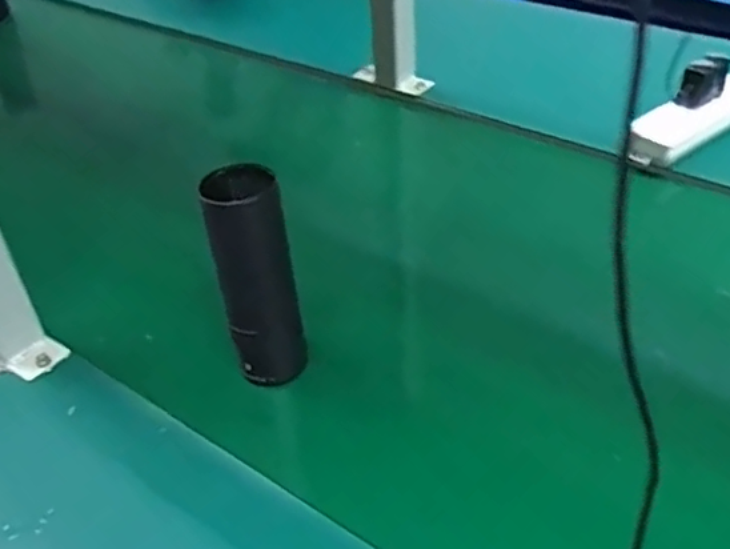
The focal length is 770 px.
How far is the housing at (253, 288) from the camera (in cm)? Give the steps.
Edge pixels: (235, 163), (276, 385)
Physical size ≈ 15.7 cm
Size in the image = sqrt((276 - 235)^2 + (385 - 163)^2) = 226 px
Distance = focal length * physical size / size in the image = 770 * 15.7 / 226 = 53.5 cm
